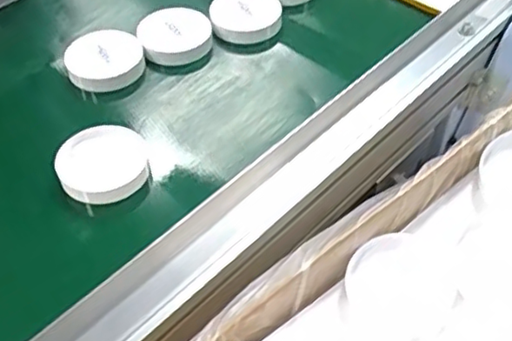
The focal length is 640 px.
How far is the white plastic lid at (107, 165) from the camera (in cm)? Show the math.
Edge pixels: (53, 165), (149, 165)
Actual size ≈ 8.4 cm
Apparent size = 149 − 53 = 96 px
Depth = focal length × actual size ÷ apparent size = 640 × 8.4 ÷ 96 = 56.0 cm
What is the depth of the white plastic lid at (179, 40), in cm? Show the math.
Edge pixels: (136, 36), (212, 36)
Actual size ≈ 8.1 cm
Apparent size = 212 − 136 = 76 px
Depth = focal length × actual size ÷ apparent size = 640 × 8.1 ÷ 76 = 68.2 cm
